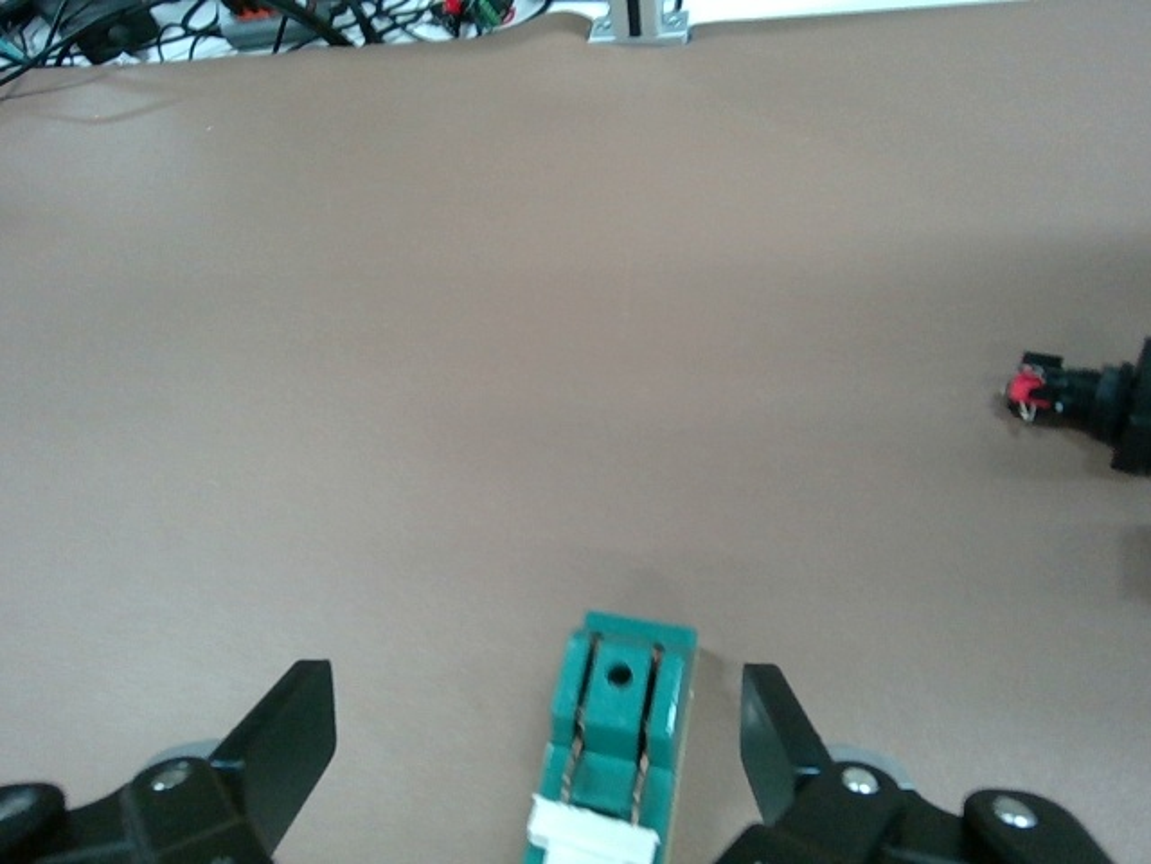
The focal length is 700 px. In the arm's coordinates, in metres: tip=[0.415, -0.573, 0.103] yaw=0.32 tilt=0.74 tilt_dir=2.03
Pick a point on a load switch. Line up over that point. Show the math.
Load switch: at (612, 756)
Where the gripper would land: (582, 772)
Error right in the picture ≈ 0.010 m
Error up in the picture ≈ 0.004 m
Picture right, in the arm's axes = (cos(yaw), sin(yaw)) = (cos(0.32), sin(0.32)) = (0.949, 0.315)
Picture up, in the arm's axes = (-sin(yaw), cos(yaw)) = (-0.315, 0.949)
Move = error right × picture right + error up × picture up = 0.010 × (0.949, 0.315) + 0.004 × (-0.315, 0.949) = (0.008, 0.007) m
Goal = tip + move = (0.415, -0.573) + (0.008, 0.007) = (0.423, -0.566) m
Distance to move = √(0.008² + 0.007²) = 0.011 m
Lined up before moving (within 0.02 m)? 0.011 < 0.02, so yes
